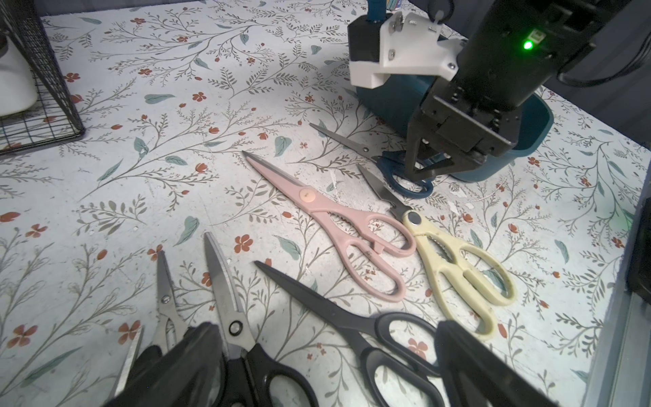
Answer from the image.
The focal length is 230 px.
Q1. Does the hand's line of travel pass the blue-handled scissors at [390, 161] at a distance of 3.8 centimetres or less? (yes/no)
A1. No

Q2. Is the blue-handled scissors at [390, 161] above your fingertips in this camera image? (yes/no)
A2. Yes

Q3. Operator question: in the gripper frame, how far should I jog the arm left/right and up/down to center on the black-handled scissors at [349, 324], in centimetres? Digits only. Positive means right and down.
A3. 1.9, 7.4

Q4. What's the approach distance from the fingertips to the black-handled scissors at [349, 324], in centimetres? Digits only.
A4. 5.9

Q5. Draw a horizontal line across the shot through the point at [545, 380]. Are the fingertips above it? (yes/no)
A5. Yes

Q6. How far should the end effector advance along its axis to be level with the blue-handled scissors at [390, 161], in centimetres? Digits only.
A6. 20.6

